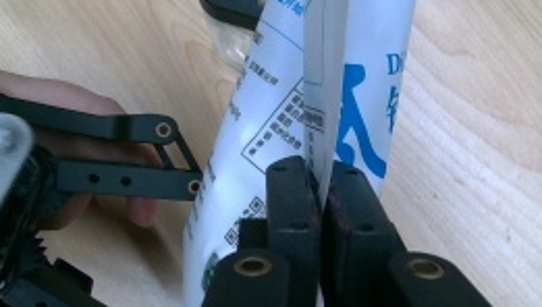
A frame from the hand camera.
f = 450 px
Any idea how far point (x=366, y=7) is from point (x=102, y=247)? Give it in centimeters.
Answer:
~20.4 cm
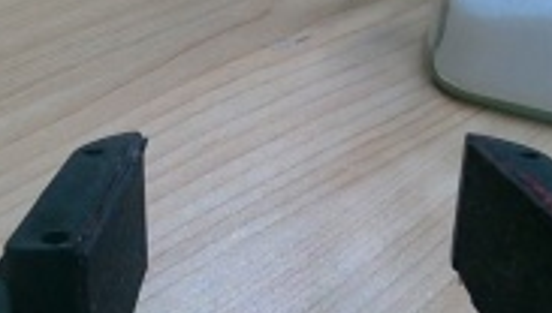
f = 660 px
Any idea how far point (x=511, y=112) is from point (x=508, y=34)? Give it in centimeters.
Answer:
~3.0 cm
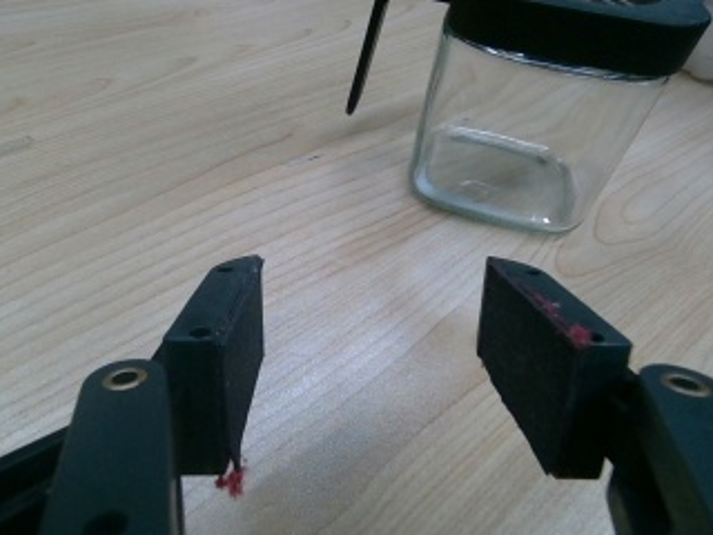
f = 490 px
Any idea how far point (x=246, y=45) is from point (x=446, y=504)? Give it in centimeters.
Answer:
~26.9 cm
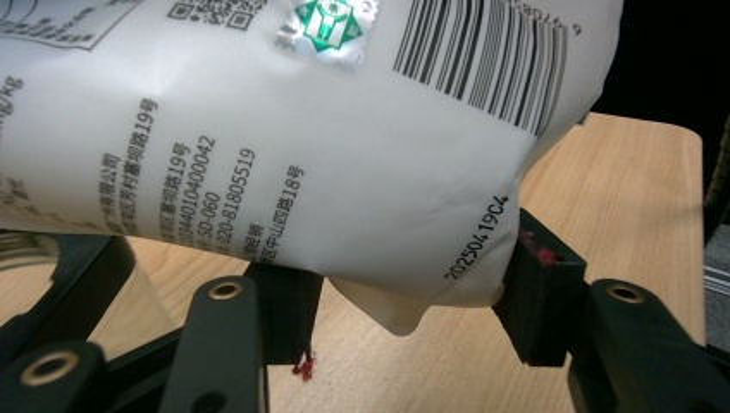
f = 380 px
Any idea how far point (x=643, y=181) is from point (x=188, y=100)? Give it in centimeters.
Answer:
~29.8 cm
